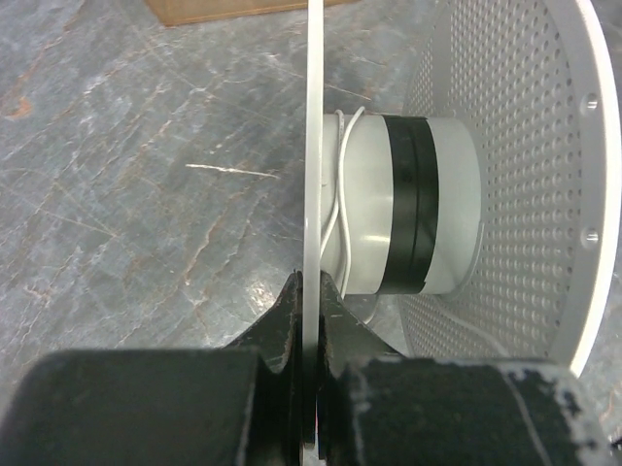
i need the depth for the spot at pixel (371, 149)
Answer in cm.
14.3 centimetres
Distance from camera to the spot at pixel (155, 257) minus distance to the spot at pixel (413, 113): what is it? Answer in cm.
6.2 centimetres
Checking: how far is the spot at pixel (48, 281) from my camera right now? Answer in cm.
28.1 centimetres
